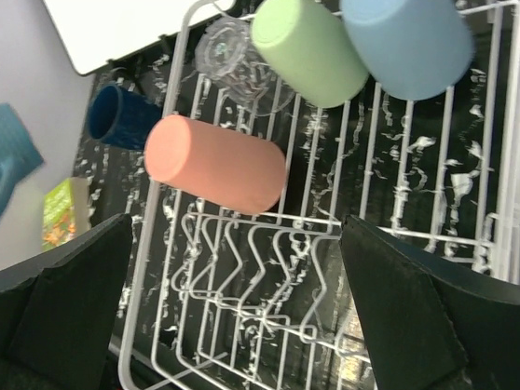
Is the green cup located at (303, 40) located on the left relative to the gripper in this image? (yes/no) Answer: No.
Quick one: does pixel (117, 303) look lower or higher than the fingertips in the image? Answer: Lower.
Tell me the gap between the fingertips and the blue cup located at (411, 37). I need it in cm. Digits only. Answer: 19.3
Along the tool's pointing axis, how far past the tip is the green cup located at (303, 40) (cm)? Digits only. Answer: 19.0
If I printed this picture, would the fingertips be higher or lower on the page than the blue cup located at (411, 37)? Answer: Lower.
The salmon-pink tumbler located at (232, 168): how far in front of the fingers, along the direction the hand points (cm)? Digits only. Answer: 13.8
